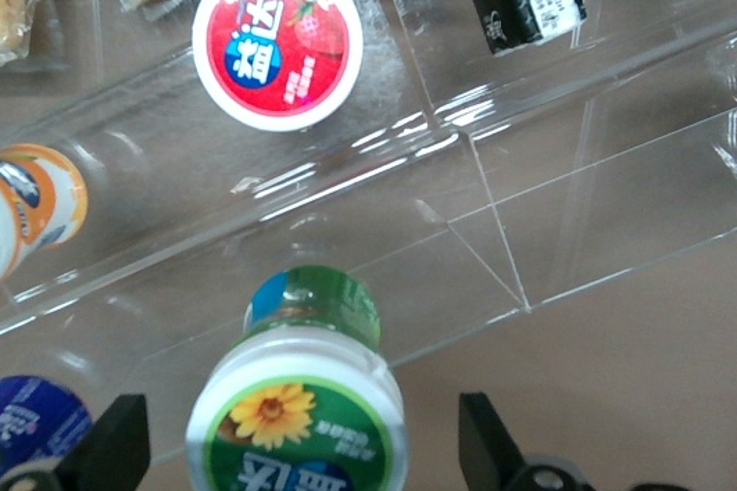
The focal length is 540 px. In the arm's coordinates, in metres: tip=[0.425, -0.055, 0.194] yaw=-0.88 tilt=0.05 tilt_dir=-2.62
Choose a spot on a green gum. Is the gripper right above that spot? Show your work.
Green gum: pixel (299, 458)
Spot straight below the gripper: (308, 399)
Offset right in the picture ≈ 0.000 m
Offset up in the picture ≈ 0.000 m
Picture right, in the arm's axes = (cos(yaw), sin(yaw)) = (cos(-0.88), sin(-0.88)) = (0.637, -0.771)
Picture up, in the arm's axes = (-sin(yaw), cos(yaw)) = (0.771, 0.637)
Move = offset right × picture right + offset up × picture up = 0.000 × (0.637, -0.771) + 0.000 × (0.771, 0.637) = (0.000, 0.000) m
Target = tip + move = (0.425, -0.055) + (0.000, 0.000) = (0.425, -0.055) m
Distance to move = √(0.000² + 0.000²) = 0.000 m
Lined up (within 0.02 m)? 0.000 < 0.02, so yes
